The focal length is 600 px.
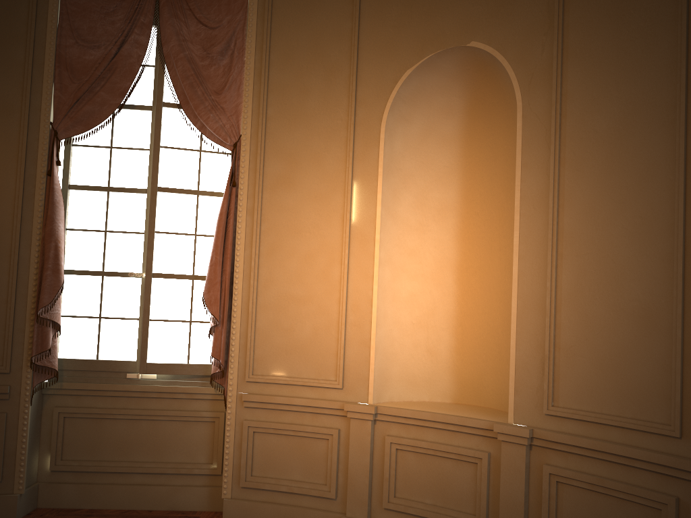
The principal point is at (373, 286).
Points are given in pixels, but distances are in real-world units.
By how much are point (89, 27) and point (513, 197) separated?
3.16 meters

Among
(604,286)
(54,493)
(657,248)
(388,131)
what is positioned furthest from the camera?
(54,493)

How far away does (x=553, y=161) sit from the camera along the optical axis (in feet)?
10.6

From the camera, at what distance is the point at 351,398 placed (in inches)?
153

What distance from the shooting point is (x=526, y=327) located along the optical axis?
3305 mm

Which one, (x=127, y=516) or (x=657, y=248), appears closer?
(x=657, y=248)

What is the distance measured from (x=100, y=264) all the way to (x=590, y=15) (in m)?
3.59

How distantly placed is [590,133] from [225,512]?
10.8ft

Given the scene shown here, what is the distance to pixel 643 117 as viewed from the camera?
2.90 metres

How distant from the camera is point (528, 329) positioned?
330 centimetres

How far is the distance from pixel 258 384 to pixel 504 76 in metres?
2.57

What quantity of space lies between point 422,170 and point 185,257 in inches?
71.3

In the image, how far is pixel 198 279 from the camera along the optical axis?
4.34m

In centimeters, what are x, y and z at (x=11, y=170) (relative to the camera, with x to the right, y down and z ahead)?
(-244, -79, 404)

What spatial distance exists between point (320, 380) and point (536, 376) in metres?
1.43

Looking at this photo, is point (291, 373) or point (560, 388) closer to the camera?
point (560, 388)

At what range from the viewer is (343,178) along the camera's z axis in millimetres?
4012

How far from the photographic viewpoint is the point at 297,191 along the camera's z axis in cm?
411

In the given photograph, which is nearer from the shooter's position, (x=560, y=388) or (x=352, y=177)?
(x=560, y=388)

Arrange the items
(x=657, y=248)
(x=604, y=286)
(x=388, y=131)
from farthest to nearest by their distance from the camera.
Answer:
(x=388, y=131) > (x=604, y=286) > (x=657, y=248)

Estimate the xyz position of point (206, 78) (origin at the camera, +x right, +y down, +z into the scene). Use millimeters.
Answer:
(-1194, -1488, 4278)

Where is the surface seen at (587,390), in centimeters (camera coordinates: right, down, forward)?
(109, 53, 304)

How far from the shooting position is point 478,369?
396cm
